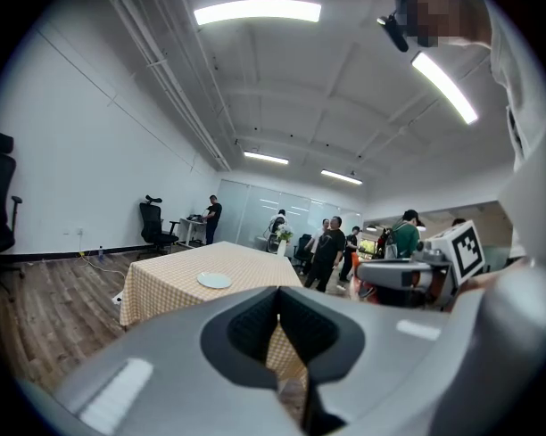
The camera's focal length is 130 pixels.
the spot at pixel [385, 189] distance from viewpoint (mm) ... 3591
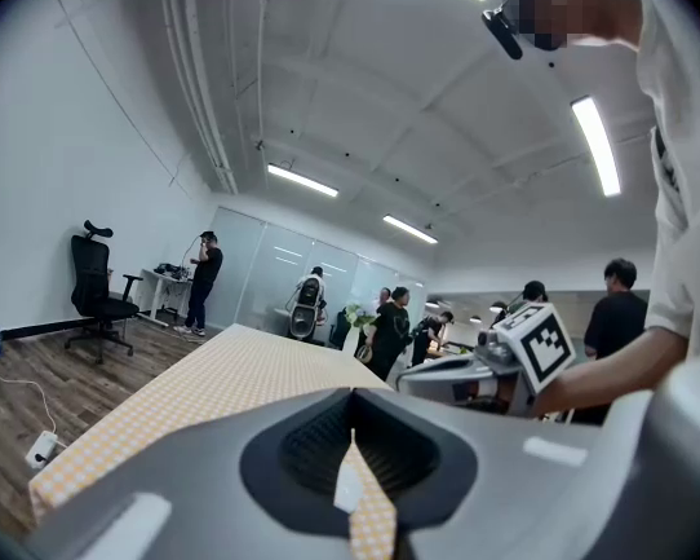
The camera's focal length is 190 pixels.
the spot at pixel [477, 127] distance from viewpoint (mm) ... 2057
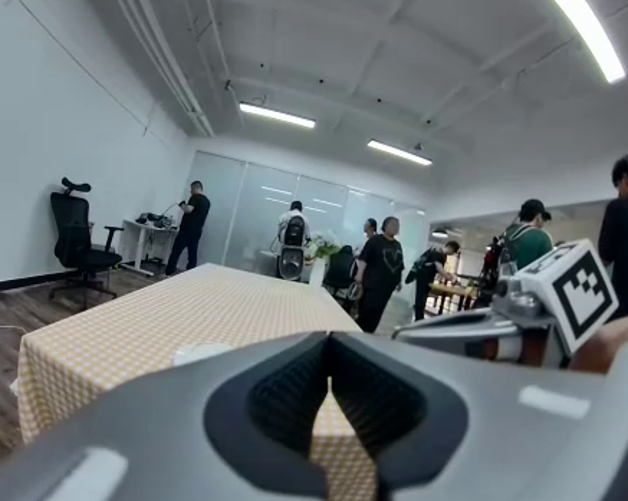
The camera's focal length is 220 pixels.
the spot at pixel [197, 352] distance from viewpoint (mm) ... 416
